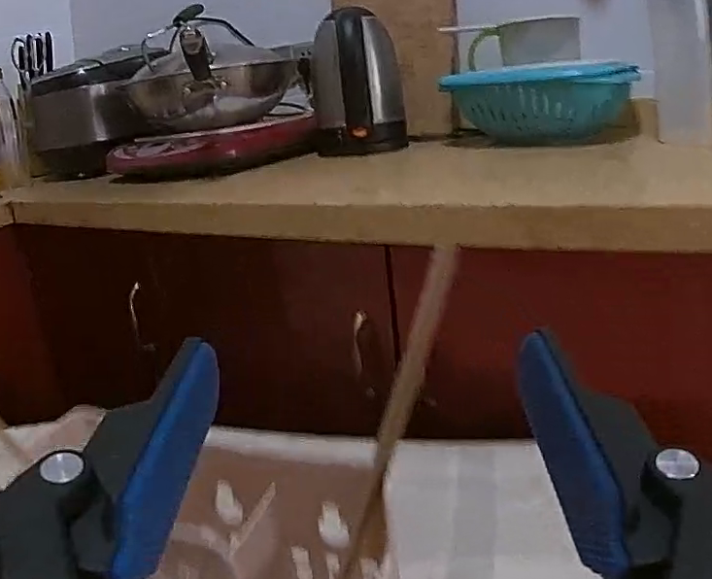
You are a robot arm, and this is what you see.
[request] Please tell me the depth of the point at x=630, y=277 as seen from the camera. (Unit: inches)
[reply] 18.4 in
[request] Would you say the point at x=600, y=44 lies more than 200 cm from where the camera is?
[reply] no
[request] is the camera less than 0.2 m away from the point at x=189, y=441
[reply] yes
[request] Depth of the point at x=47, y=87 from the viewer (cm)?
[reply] 99.8 cm
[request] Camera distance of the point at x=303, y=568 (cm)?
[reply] 27.8 cm
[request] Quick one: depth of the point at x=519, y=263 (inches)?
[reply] 20.2 in
